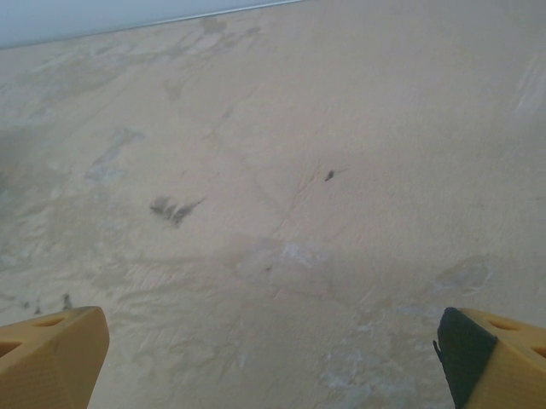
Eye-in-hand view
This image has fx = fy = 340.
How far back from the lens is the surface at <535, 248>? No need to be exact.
~16 centimeters

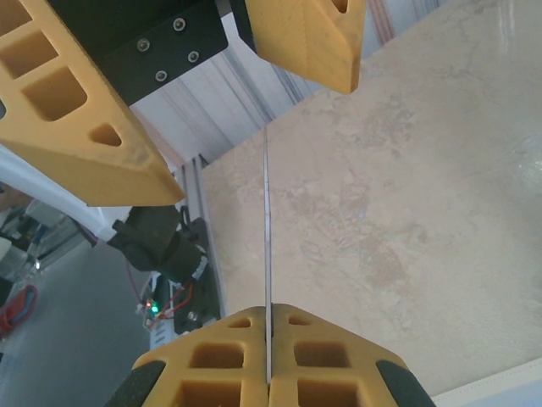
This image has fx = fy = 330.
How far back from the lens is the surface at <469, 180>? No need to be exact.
~37 centimeters

